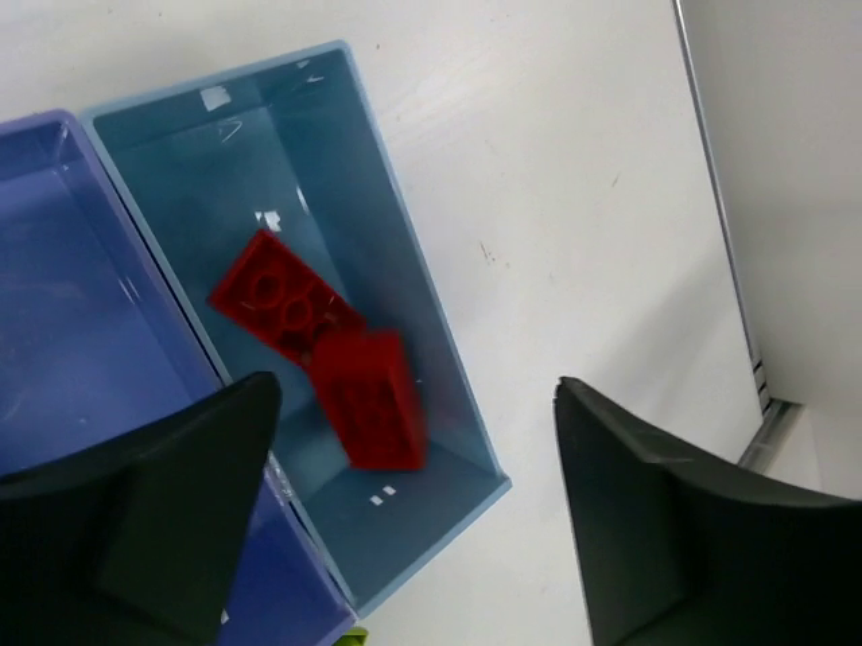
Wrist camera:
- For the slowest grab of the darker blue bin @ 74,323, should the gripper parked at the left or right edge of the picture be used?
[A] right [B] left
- A
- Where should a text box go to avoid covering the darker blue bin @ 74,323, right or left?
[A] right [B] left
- A
